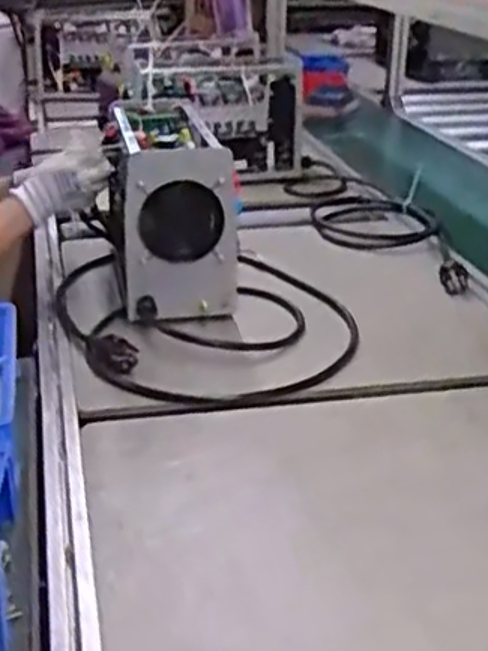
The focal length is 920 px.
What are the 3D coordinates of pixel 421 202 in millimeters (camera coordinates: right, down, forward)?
(318, -221, 1671)

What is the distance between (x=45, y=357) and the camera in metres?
1.17

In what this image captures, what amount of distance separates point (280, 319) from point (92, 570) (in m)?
0.57

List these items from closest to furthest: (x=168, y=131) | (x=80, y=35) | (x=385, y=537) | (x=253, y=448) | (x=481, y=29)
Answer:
1. (x=385, y=537)
2. (x=253, y=448)
3. (x=168, y=131)
4. (x=481, y=29)
5. (x=80, y=35)

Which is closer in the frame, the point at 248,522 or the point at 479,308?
the point at 248,522

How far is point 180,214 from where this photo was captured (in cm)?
119.5

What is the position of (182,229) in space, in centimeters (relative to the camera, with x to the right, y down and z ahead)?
(-8.1, -12.6, 120.6)

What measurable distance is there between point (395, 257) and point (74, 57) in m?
1.54

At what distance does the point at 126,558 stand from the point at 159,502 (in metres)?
0.10

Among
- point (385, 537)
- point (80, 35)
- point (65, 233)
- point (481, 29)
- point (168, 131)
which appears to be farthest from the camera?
point (80, 35)

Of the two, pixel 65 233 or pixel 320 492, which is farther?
pixel 65 233

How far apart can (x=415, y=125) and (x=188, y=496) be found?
181.7cm

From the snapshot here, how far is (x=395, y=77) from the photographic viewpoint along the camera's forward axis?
2.51m

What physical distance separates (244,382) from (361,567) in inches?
13.47

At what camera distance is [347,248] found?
1542mm

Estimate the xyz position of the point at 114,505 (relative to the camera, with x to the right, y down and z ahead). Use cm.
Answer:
(-12.4, 17.3, 87.4)

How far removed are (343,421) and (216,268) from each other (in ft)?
1.00

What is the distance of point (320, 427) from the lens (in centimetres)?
103.1

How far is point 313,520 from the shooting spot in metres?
0.88

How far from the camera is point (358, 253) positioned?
1.54 m

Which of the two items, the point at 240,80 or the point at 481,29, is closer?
the point at 481,29

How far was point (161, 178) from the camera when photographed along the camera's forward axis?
1.17m

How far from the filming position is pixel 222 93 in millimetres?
1788
